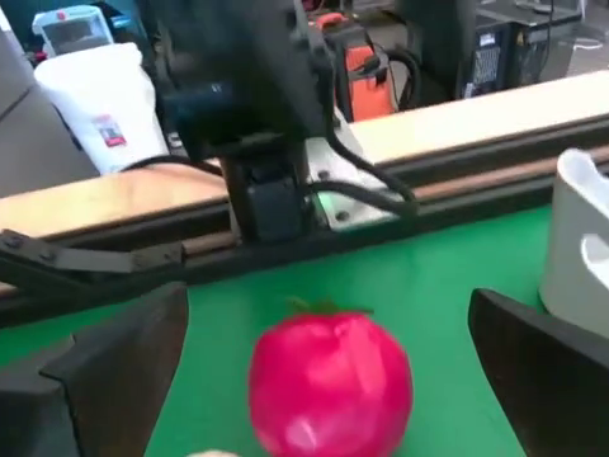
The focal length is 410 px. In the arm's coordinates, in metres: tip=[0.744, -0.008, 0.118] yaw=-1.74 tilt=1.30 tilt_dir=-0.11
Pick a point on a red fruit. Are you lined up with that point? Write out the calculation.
Red fruit: at (331, 382)
Spot straight below the gripper: (355, 413)
Offset right in the picture: about -0.006 m
Offset up in the picture: about 0.008 m
Picture right, in the arm's axes = (cos(yaw), sin(yaw)) = (cos(-1.74), sin(-1.74)) = (-0.168, -0.986)
Picture up, in the arm's axes = (-sin(yaw), cos(yaw)) = (0.986, -0.168)
Move = offset right * picture right + offset up * picture up = -0.006 * (-0.168, -0.986) + 0.008 * (0.986, -0.168) = (0.009, 0.005) m
Target = tip + move = (0.744, -0.008) + (0.009, 0.005) = (0.753, -0.003) m
Distance to move = sqrt(0.009^2 + 0.005^2) = 0.010 m
Lined up (within 0.02 m)? 0.010 < 0.02, so yes
